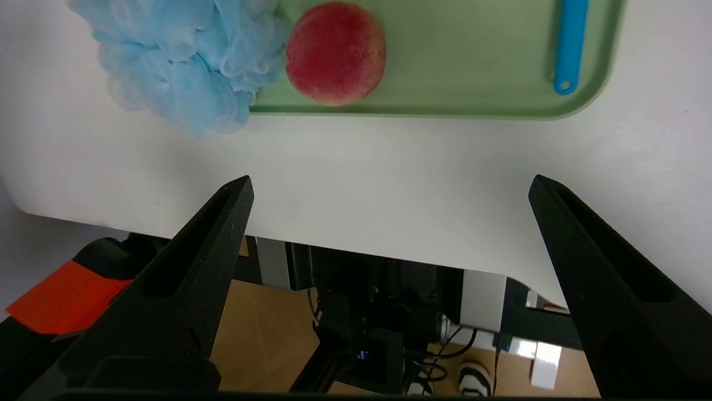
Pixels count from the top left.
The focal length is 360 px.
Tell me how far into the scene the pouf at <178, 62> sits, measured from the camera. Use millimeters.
About 249 mm
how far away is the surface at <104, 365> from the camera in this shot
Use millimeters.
About 61 mm
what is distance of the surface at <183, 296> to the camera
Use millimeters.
About 77 mm
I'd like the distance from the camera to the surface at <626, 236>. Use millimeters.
About 278 mm
